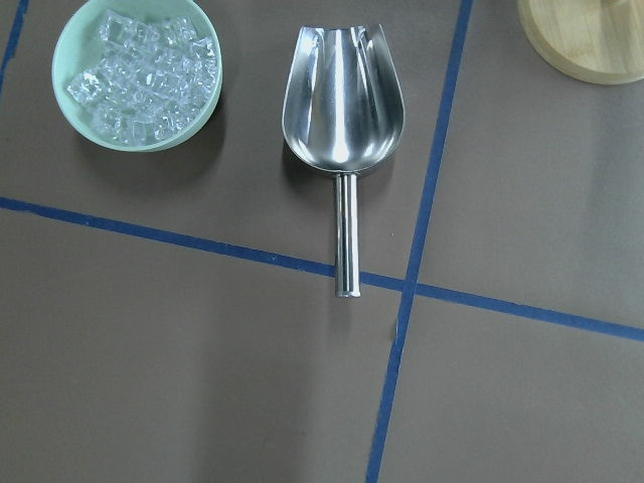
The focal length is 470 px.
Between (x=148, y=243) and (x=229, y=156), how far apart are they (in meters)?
0.104

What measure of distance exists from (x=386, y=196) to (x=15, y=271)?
13.18 inches

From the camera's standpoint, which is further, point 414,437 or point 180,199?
point 180,199

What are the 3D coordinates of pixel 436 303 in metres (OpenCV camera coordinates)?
(0.095, 0.054, 0.393)

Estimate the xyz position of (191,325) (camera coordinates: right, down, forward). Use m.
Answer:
(-0.113, 0.074, 0.401)

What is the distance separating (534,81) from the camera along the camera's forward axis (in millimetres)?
404

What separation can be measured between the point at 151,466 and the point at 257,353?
0.130 metres

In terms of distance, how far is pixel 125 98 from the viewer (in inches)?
15.06

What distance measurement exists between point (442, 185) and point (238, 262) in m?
0.187

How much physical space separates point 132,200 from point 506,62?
13.80 inches

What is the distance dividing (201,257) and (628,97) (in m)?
0.393

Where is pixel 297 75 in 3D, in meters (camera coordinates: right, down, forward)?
(-0.021, -0.135, 0.384)

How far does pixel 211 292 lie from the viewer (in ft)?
1.320

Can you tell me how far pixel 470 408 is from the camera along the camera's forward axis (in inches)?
15.13

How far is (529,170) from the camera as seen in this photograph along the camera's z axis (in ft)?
1.304

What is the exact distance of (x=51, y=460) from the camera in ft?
1.303

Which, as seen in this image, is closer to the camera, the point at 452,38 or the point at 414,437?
the point at 414,437

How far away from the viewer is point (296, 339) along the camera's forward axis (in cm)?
39.6

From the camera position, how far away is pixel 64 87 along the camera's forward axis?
0.373 metres

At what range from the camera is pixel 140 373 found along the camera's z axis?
0.400 meters
